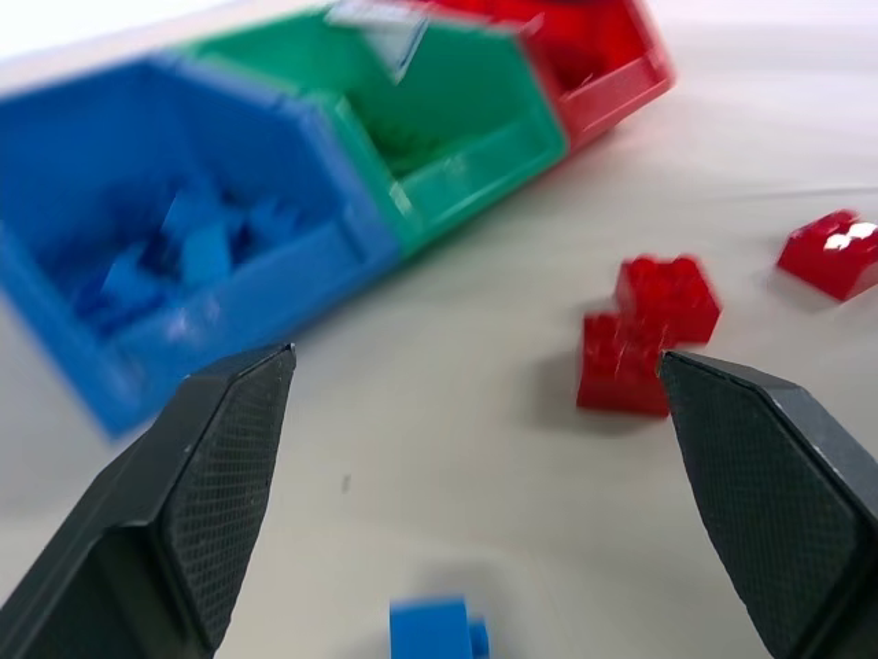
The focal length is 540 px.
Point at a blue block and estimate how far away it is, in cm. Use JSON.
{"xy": [435, 630], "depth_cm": 12.7}
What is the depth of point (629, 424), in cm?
18.4
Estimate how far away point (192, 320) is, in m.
0.175
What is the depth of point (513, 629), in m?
0.135
